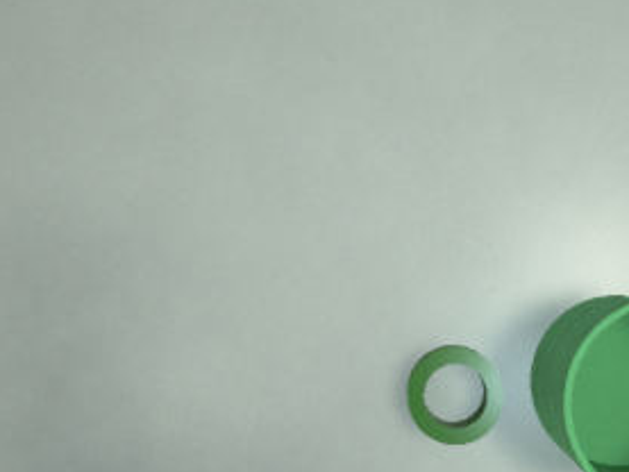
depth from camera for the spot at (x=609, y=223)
The spot at (x=609, y=223) sits about 15.3 in away.
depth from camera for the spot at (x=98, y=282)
The spot at (x=98, y=282) sits about 16.5 in away.
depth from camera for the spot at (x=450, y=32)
The spot at (x=450, y=32) sits about 16.0 in away.
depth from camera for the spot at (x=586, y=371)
The spot at (x=586, y=371) sits about 15.0 in away.
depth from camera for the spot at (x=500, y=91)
The spot at (x=500, y=91) sits about 15.8 in away.
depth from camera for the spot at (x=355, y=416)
The spot at (x=355, y=416) sits about 15.7 in away.
